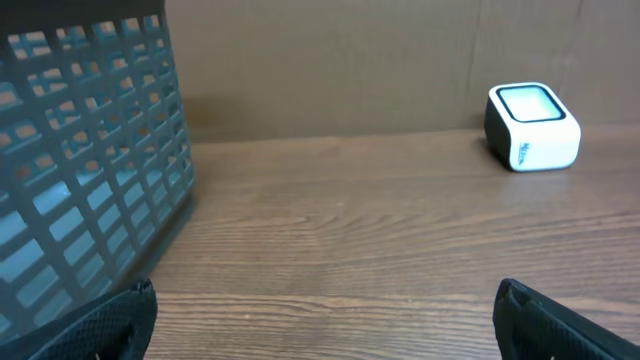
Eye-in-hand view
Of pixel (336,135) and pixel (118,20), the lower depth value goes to pixel (118,20).
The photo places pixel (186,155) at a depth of 409 mm.
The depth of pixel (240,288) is 320 mm.
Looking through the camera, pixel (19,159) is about 197 mm away.
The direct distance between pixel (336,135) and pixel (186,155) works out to 311 mm.
